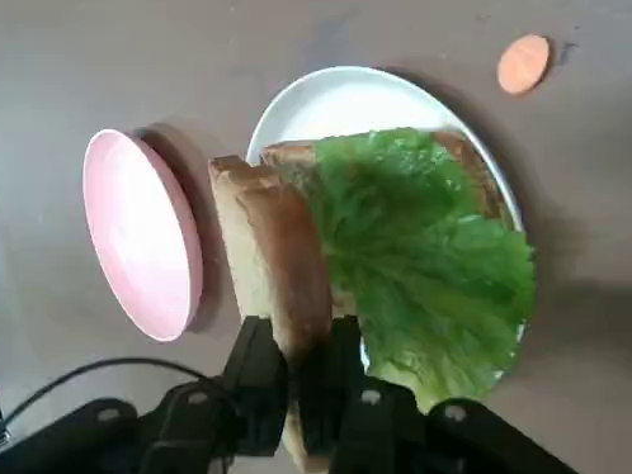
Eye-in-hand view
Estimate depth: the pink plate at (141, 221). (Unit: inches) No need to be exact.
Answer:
19 in
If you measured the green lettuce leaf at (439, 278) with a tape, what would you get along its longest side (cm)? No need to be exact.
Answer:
12 cm
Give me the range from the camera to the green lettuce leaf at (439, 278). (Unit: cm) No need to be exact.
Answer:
20 cm
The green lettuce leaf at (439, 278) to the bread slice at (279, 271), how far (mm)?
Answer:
97 mm
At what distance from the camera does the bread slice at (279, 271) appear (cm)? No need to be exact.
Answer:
13 cm
